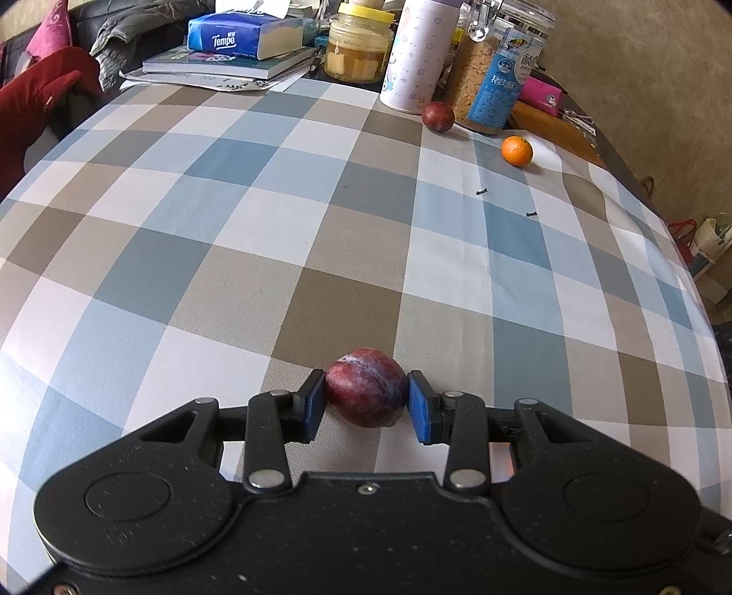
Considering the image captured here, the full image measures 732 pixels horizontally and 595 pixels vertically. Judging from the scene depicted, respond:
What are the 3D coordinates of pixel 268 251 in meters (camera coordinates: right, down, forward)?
(-0.064, -0.030, 0.209)

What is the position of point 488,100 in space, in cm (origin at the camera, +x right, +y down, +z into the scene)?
(14.1, -23.3, 33.7)

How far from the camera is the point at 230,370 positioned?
16.2cm

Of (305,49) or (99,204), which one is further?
(305,49)

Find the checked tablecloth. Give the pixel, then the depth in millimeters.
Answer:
(320, 238), 223 millimeters

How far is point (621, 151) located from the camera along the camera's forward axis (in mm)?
1247

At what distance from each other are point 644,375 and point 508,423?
232 mm

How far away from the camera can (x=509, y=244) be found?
0.865 feet

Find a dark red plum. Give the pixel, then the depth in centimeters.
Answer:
[366, 393], 13.3 centimeters

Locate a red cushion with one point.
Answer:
(36, 100)

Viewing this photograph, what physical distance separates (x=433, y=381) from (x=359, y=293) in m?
0.068

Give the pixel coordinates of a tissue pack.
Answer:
[238,36]

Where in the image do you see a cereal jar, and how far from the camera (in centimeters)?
[494, 77], 31.1 centimeters

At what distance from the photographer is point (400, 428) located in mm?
163

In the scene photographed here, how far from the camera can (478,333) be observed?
0.205 meters

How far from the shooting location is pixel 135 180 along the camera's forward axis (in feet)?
0.736

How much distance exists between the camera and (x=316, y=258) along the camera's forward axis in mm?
213

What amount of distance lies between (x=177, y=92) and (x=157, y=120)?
82mm

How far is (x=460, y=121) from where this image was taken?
373 mm

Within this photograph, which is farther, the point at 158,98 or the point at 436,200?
the point at 158,98

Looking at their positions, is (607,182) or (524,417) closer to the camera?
(524,417)

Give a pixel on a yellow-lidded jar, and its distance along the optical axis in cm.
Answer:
(361,55), 35.9 cm

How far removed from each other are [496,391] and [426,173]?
0.662ft
